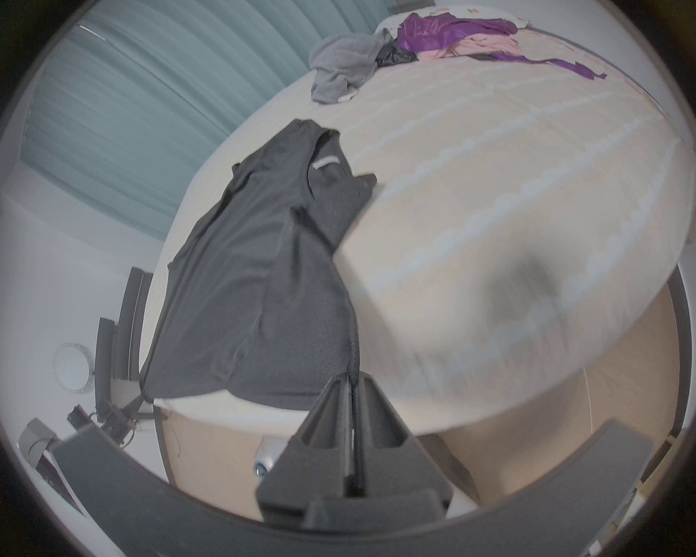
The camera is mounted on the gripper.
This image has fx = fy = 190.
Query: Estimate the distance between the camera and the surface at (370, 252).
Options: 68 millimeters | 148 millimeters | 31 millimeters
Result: 148 millimeters
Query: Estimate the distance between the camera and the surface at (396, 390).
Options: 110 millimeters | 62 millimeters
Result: 110 millimeters
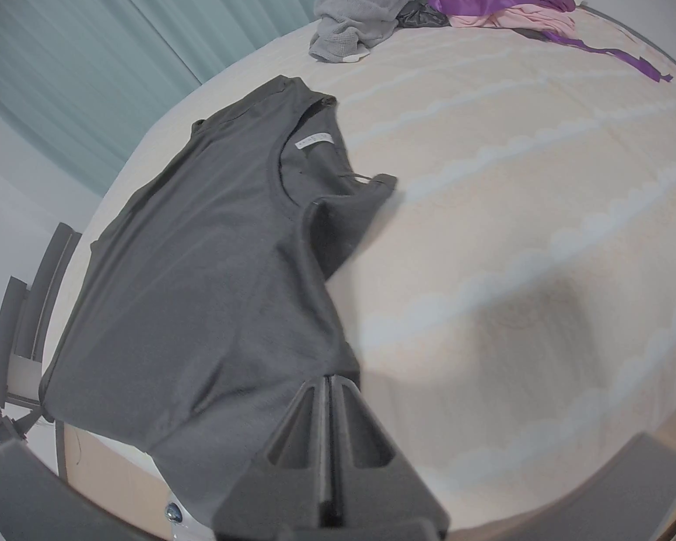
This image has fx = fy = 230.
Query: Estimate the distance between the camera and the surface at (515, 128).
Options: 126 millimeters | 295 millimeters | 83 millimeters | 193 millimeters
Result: 126 millimeters
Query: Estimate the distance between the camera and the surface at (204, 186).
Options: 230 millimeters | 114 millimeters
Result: 230 millimeters
